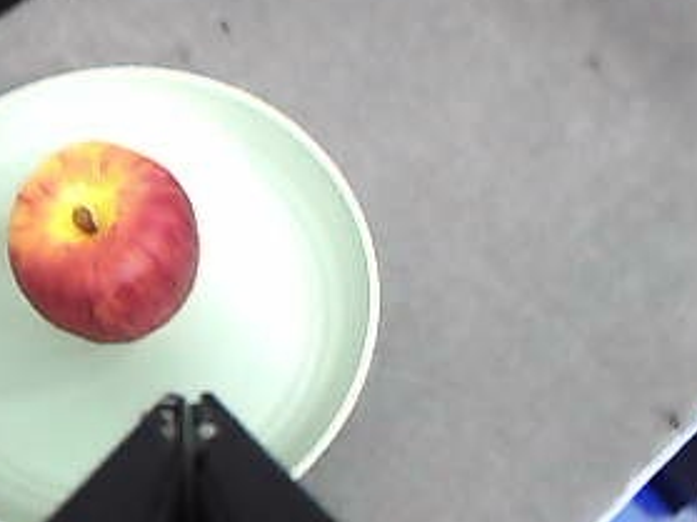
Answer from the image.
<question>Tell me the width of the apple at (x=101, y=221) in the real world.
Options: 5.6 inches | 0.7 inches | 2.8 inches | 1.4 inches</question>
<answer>2.8 inches</answer>
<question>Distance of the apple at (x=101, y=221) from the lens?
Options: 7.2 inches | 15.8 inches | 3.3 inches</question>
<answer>15.8 inches</answer>
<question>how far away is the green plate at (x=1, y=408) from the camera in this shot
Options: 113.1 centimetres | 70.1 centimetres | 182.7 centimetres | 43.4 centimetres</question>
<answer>43.4 centimetres</answer>
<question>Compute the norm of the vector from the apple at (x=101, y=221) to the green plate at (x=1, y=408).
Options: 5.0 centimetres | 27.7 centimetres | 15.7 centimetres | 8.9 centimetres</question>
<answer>8.9 centimetres</answer>
